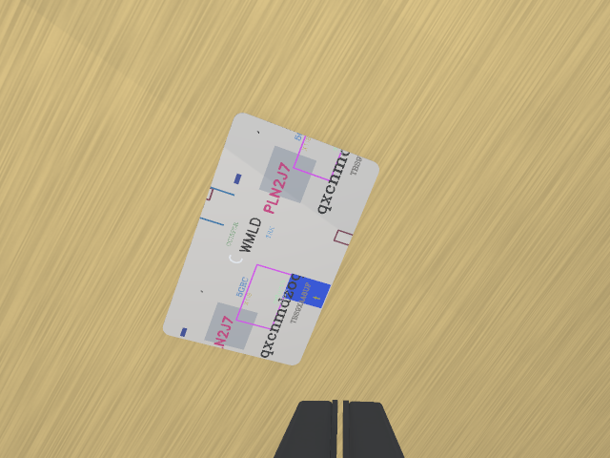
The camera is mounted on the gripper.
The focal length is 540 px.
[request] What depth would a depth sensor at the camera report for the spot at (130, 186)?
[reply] 18.4 centimetres.
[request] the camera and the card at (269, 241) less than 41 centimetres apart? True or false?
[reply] True.
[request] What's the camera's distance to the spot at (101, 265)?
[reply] 19.1 centimetres.
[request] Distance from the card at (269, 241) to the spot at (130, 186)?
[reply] 5.0 centimetres.
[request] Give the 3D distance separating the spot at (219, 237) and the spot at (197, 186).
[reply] 1.9 centimetres.
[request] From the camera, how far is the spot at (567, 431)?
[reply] 24.3 centimetres.
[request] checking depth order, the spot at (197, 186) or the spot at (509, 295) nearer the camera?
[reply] The spot at (197, 186).
